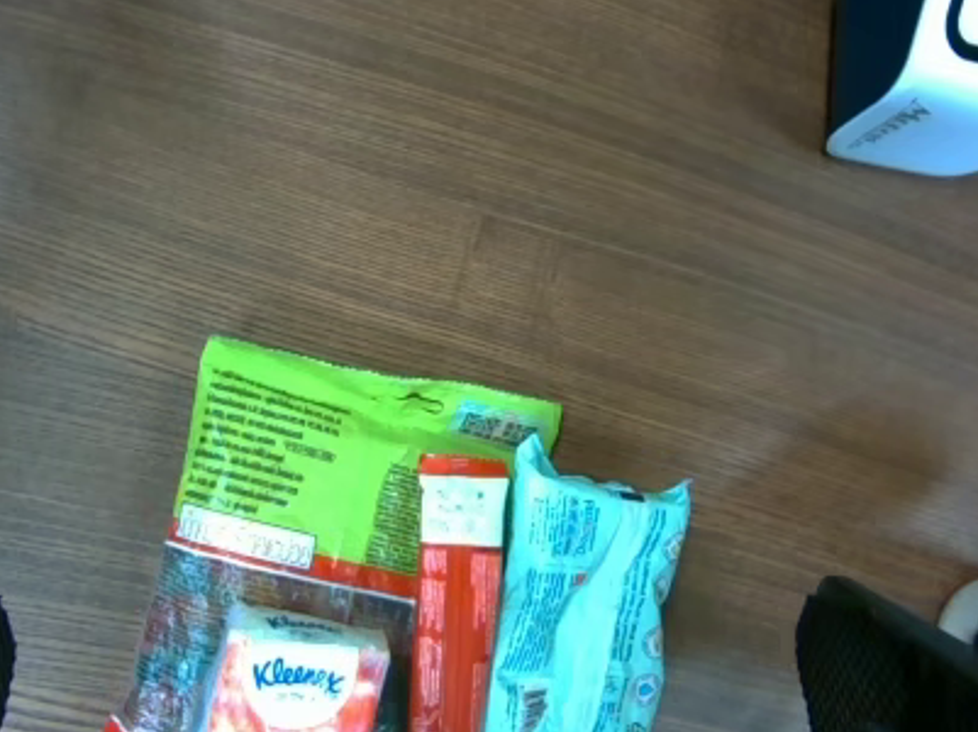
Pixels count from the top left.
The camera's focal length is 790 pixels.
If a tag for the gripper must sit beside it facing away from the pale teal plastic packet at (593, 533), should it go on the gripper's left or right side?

Left

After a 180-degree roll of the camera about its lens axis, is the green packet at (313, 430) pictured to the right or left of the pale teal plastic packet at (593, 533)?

Right

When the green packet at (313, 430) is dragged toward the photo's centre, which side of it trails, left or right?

Left

